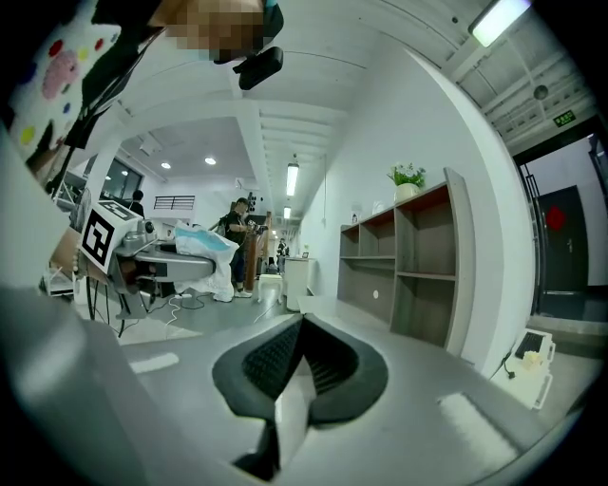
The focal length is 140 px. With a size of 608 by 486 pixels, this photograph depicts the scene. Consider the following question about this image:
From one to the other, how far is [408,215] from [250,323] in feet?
5.63

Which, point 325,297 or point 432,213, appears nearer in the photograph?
point 432,213

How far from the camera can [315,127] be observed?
74.82 inches

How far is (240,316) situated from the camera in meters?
1.55

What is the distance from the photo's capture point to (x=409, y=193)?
493 millimetres

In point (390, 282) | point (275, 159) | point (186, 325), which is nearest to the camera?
point (390, 282)

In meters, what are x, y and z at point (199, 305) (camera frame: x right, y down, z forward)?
(-1.409, 0.881, 1.611)

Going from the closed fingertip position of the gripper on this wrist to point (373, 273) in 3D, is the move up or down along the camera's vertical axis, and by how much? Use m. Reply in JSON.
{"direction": "down", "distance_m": 0.165}

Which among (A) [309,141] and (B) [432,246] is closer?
(B) [432,246]

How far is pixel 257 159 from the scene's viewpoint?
2.52m

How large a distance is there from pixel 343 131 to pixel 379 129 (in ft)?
3.14

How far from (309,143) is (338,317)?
2660mm

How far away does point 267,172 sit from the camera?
303.8 centimetres

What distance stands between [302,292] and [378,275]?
57.31 inches

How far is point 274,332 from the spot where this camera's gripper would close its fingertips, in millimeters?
31

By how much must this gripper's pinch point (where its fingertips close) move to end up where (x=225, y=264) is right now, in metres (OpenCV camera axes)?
(-0.105, -0.019, 0.084)

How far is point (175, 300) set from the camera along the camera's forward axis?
1.52 meters

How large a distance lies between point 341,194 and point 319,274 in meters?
1.28

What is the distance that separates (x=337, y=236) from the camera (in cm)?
163.5

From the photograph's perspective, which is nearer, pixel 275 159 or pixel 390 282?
pixel 390 282

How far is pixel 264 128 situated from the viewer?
76.73 inches

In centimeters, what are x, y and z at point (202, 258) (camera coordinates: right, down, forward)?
(-13.9, 2.5, 17.4)

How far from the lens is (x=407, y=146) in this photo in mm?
599

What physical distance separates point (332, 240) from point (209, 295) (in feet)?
7.14

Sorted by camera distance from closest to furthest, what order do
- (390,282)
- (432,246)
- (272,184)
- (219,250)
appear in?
(219,250), (432,246), (390,282), (272,184)

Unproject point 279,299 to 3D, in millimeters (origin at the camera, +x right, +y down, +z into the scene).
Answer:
(-391, 984, 2280)

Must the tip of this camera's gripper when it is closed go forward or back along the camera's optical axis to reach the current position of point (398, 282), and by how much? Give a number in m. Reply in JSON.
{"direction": "forward", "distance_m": 0.409}
